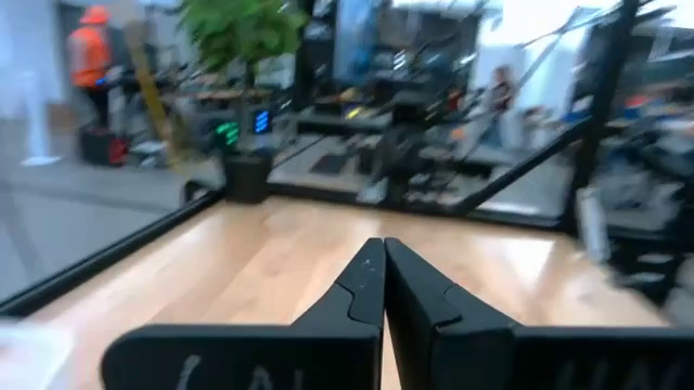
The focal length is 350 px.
<question>Does pixel 245,22 or the basket seen at 28,355 sit farther from the camera?
(1) the basket seen at 28,355 (2) pixel 245,22</question>
<answer>2</answer>
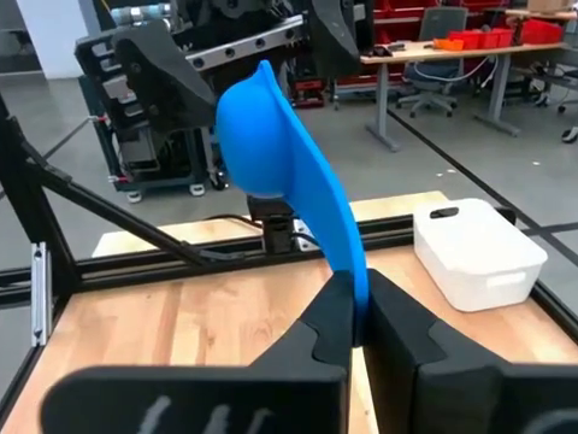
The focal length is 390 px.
<question>Does pixel 506,22 or the bowl seen at 263,121 sit farther from the camera?
(1) pixel 506,22 (2) the bowl seen at 263,121</question>
<answer>1</answer>
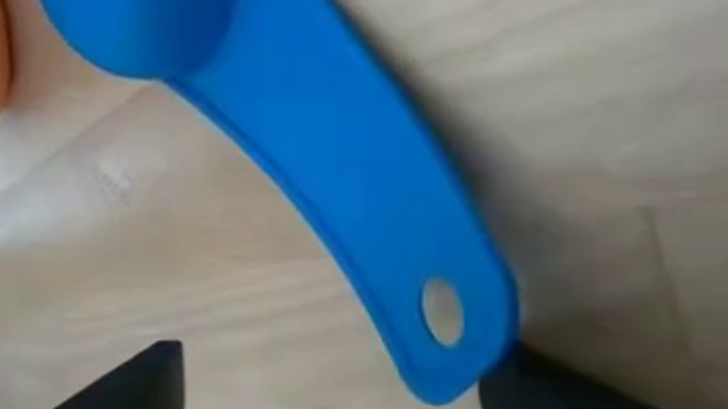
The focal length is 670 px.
<question>Does pixel 569,138 or the blue measuring cup seen at 287,102 sit farther from the camera?
(1) pixel 569,138 (2) the blue measuring cup seen at 287,102</question>
<answer>2</answer>
